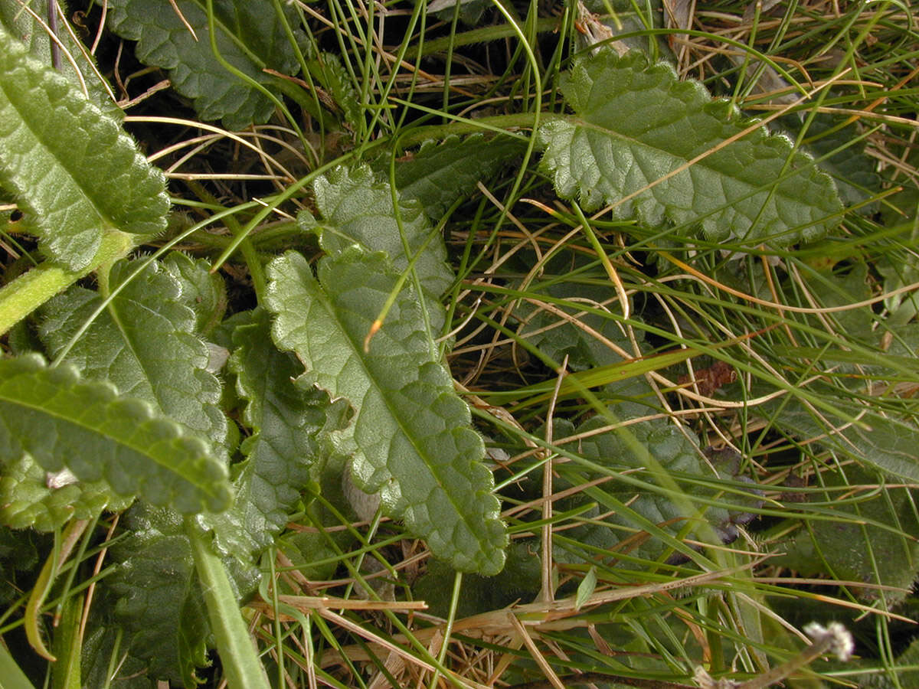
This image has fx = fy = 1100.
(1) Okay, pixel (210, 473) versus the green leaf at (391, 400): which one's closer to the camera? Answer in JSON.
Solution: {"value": "pixel (210, 473)"}
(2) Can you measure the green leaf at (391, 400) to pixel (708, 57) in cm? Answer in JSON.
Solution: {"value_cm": 7.9}
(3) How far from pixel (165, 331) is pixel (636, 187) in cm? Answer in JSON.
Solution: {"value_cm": 7.0}
